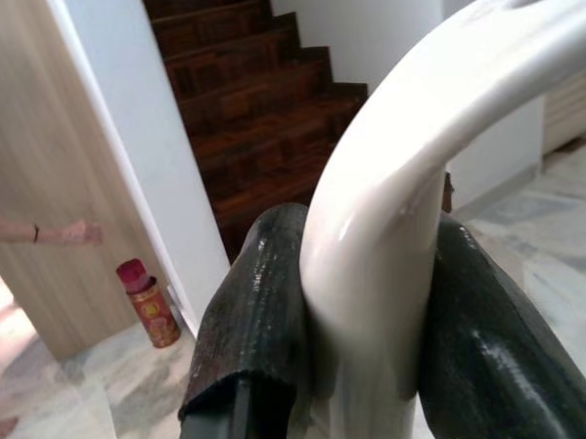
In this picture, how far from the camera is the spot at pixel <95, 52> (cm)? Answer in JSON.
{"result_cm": 80.8}
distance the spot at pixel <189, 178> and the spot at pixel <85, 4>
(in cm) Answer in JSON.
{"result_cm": 40.7}
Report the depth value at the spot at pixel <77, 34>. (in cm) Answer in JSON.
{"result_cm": 78.8}
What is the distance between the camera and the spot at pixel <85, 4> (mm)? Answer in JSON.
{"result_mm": 783}
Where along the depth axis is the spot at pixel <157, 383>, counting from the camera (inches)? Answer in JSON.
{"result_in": 46.6}
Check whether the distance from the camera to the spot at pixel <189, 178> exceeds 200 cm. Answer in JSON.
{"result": false}
